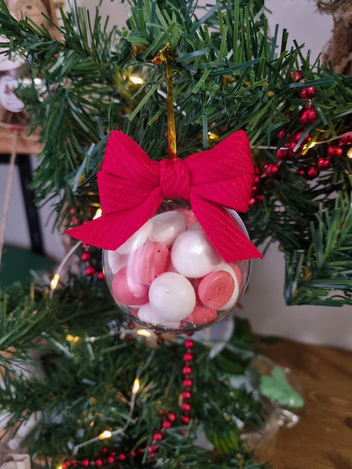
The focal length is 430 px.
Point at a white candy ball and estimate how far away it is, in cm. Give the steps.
Pixel: (172, 297)
Endpoints: (165, 272), (178, 321)
Size in the image = sqrt((178 - 165)^2 + (321 - 272)^2) = 51 px
Actual size: about 2.6 cm
Distance = focal length * actual size / size in the image = 430 * 2.6 / 51 = 21.9 cm
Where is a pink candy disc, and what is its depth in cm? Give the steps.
Pixel: (149, 262)
Endpoints: (136, 279), (164, 244)
Size in the image = sqrt((164 - 136)^2 + (279 - 244)^2) = 45 px
Actual size: about 2.4 cm
Distance = focal length * actual size / size in the image = 430 * 2.4 / 45 = 22.9 cm
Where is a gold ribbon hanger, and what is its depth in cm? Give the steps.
Pixel: (168, 100)
Endpoints: (166, 44), (173, 159)
Size in the image = sqrt((173 - 166)^2 + (159 - 44)^2) = 115 px
Actual size: about 5.9 cm
Distance = focal length * actual size / size in the image = 430 * 5.9 / 115 = 22.1 cm
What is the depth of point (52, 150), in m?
0.310
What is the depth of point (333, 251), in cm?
26.9
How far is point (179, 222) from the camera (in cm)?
23.3
